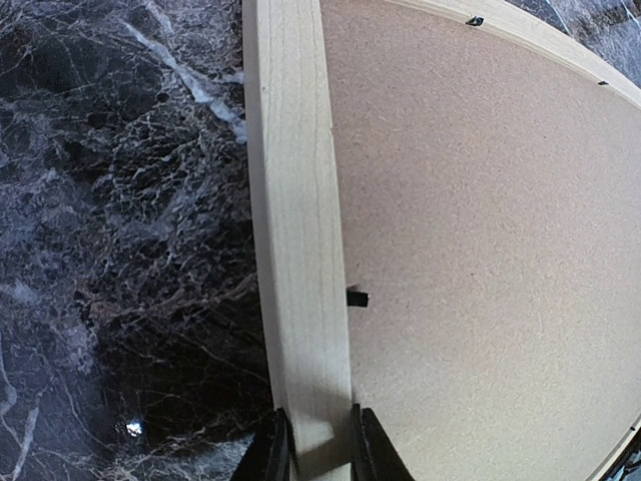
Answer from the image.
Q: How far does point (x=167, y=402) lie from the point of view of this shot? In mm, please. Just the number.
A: 95
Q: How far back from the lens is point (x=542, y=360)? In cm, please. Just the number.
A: 12.8
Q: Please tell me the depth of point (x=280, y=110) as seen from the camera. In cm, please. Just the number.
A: 8.1
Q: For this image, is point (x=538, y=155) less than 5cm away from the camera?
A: No.
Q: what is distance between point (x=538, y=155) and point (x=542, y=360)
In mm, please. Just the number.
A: 93
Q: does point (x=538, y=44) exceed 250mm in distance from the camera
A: No.
